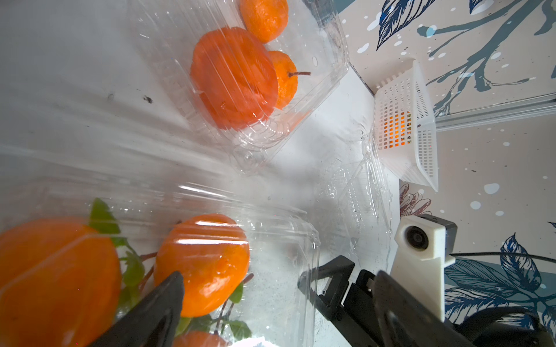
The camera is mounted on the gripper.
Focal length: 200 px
Question: Is the large orange at pixel column 232, row 74 less than 70 millimeters away from the gripper tips or not? Answer in JSON.
Answer: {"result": false}

Question: Sideways adjustment for the container at pixel column 60, row 193, in millimetres? Answer in JSON. Use signs: + is left.
Answer: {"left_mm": 136}

Question: How far forward is the container at pixel column 60, row 193, measured from the fingertips along where the gripper points, in millimetres? Answer in JSON.
Answer: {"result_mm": 41}

